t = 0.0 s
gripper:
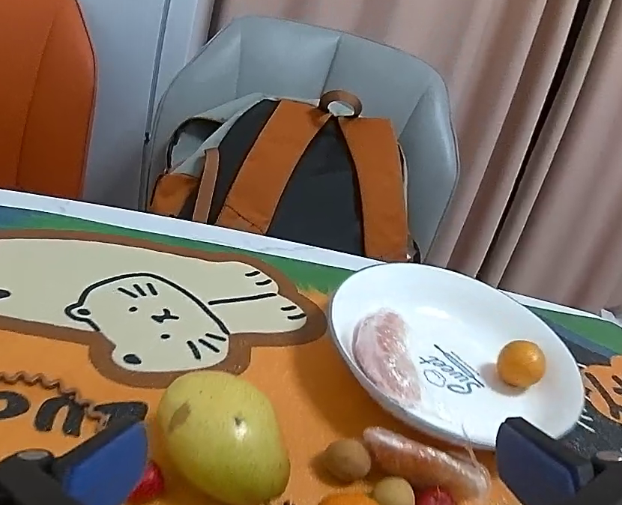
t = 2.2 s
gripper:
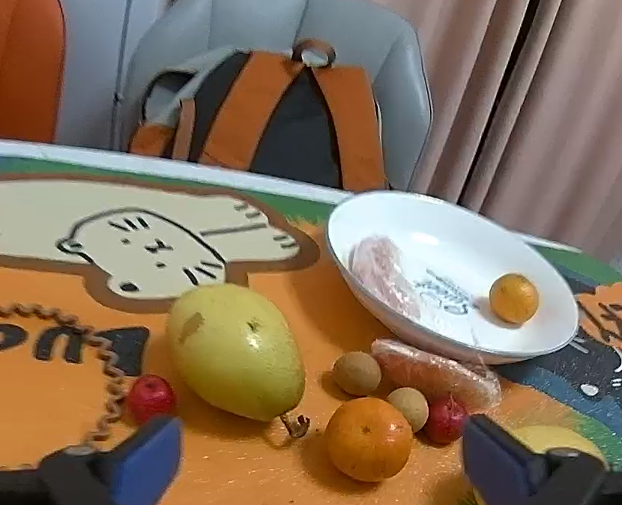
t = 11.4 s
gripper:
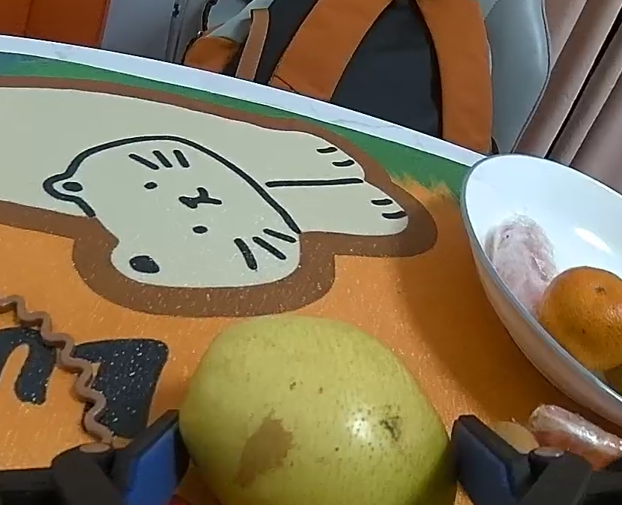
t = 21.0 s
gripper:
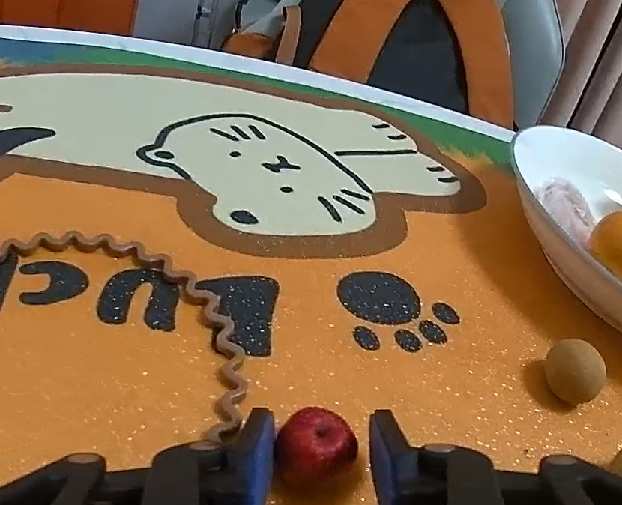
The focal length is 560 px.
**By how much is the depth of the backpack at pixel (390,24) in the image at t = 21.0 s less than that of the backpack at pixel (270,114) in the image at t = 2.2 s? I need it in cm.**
13.1 centimeters

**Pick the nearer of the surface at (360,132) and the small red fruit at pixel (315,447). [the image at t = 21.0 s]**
the small red fruit at pixel (315,447)

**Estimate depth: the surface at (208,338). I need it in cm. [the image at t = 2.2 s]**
25.7 centimeters

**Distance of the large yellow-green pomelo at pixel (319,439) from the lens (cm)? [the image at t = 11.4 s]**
11.2 centimeters

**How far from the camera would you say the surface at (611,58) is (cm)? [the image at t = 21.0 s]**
134.2 centimeters

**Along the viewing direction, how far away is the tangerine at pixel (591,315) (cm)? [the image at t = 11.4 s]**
18.9 centimeters

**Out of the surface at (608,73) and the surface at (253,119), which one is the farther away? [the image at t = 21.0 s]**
the surface at (608,73)

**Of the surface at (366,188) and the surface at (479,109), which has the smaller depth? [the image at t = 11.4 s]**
the surface at (366,188)

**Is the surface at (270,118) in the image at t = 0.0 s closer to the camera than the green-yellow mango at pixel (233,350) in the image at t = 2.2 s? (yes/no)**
no

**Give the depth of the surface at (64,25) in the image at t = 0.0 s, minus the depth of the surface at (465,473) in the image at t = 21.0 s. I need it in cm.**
77.5 centimeters

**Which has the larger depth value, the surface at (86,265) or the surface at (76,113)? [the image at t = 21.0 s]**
the surface at (76,113)

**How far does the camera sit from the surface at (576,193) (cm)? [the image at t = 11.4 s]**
32.2 centimeters

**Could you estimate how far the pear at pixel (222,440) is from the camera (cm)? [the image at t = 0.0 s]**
25.3 centimeters

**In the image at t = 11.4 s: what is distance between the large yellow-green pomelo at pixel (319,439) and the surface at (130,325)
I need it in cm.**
10.5 centimeters

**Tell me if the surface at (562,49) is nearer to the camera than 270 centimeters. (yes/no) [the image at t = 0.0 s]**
yes

